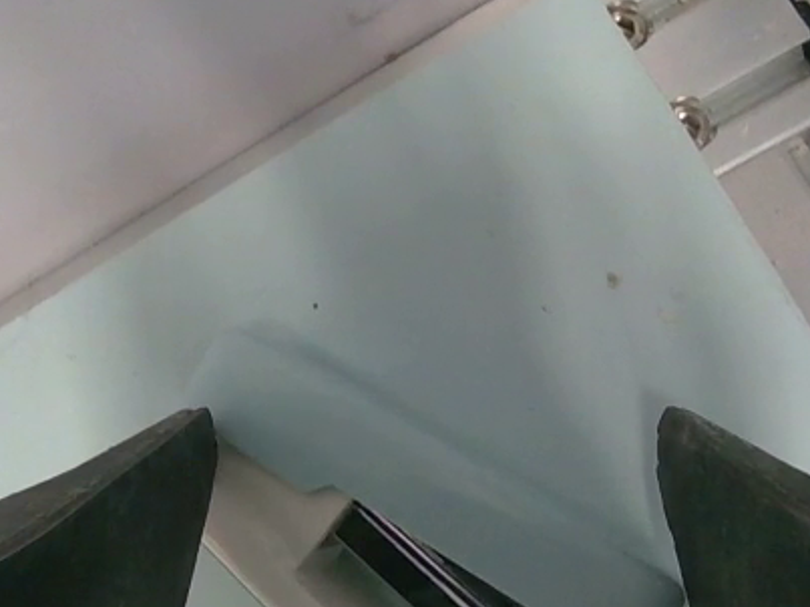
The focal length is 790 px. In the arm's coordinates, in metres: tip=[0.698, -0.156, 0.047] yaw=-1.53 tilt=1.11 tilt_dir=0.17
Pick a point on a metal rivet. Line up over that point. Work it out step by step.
Metal rivet: pixel (624, 11)
Going straight down, the gripper lands at: (458, 435)
Offset right in the picture ≈ 0.040 m
Offset up in the picture ≈ 0.100 m
Picture right, in the arm's axes = (cos(yaw), sin(yaw)) = (cos(-1.53), sin(-1.53)) = (0.041, -0.999)
Picture up, in the arm's axes = (-sin(yaw), cos(yaw)) = (0.999, 0.041)
Move = offset right × picture right + offset up × picture up = 0.040 × (0.041, -0.999) + 0.100 × (0.999, 0.041) = (0.102, -0.036) m
New position = tip + move = (0.698, -0.156) + (0.102, -0.036) = (0.800, -0.192) m
Distance to move = √(0.102² + (-0.036)²) = 0.108 m
Already lined up (within 0.02 m)? 0.108 ≥ 0.02, so no
